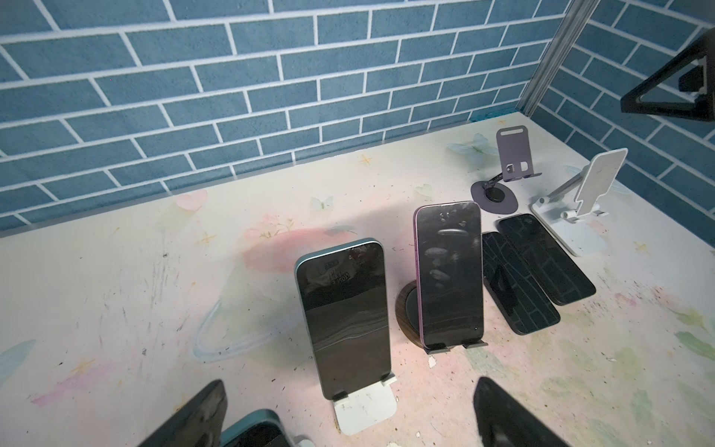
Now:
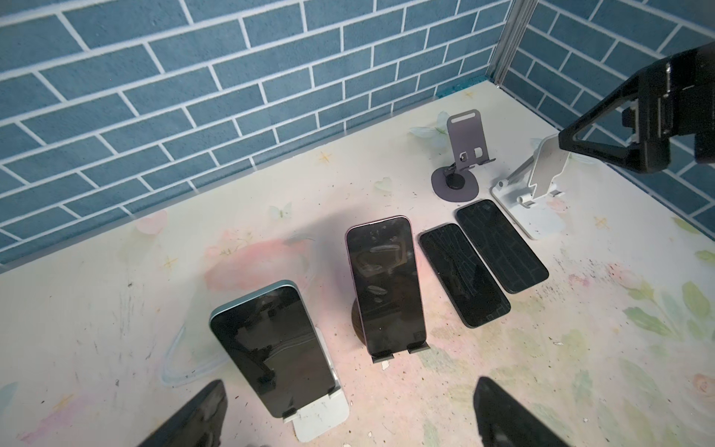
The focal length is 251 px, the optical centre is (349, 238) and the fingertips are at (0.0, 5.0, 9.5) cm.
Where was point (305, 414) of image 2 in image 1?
[349, 405]
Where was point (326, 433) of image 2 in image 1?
[370, 428]
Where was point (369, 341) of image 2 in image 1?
[426, 329]
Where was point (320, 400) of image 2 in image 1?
[368, 389]
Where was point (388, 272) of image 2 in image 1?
[453, 258]
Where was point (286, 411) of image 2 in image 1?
[337, 394]
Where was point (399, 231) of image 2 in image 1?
[469, 217]
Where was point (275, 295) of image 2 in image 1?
[363, 251]
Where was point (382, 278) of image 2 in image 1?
[446, 263]
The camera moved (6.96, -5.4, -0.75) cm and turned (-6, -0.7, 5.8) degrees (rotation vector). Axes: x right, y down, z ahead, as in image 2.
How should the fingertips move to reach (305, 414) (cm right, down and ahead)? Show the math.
Match in image 1: (349, 405)
Lens distortion: small
With the camera's turn undone = (349, 405) rotated by (6, 0.7, -5.8) degrees = (367, 369)
Shift in x = 367 - 305 = 62 px
Pixels from centre = 367 - 349 = 18 px
Depth = (focal length * move right - pixels from centre * move ahead) / shift = (251 * 6.96 - 18 * (-0.75)) / 62 = (1746.96 - (-13.5)) / 62 = 1760.46 / 62 = 28.4 cm
Right of the camera ≈ -5.0 cm
Down from the camera ≈ 18.6 cm
From the fingertips = (right, down, depth) - fingertips = (-5.0, 18.6, 28.4) - (0.0, 5.0, 9.5) = (-5.0, 13.6, 18.9) cm
Between the fingers? no
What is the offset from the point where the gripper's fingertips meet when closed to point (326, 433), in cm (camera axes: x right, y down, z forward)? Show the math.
Match in image 1: (370, 428)
Lens distortion: small
With the camera's turn undone = (370, 428) rotated by (6, 0.7, -5.8) degrees = (388, 387)
Shift in x = 388 - 326 = 62 px
Pixels from centre = 388 - 349 = 39 px
Depth = (focal length * move right - pixels from centre * move ahead) / shift = (251 * 6.96 - 39 * (-0.75)) / 62 = (1746.96 - (-29.25)) / 62 = 1776.21 / 62 = 28.6 cm
Right of the camera ≈ -2.6 cm
Down from the camera ≈ 20.7 cm
From the fingertips = (right, down, depth) - fingertips = (-2.6, 20.7, 28.6) - (0.0, 5.0, 9.5) = (-2.6, 15.7, 19.1) cm
Between the fingers? no
